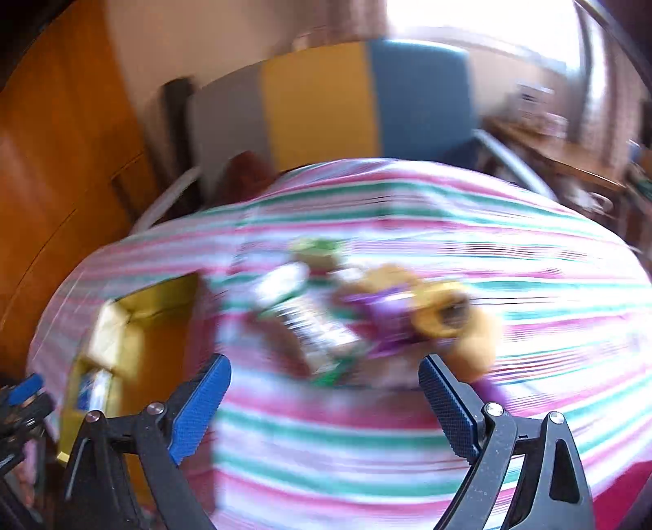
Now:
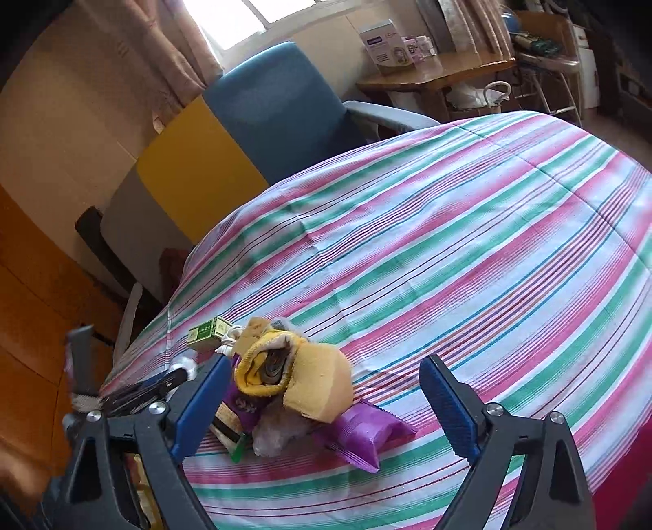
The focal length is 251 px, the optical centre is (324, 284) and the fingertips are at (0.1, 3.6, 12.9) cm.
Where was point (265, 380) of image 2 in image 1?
[442, 321]
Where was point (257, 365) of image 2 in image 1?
[439, 306]
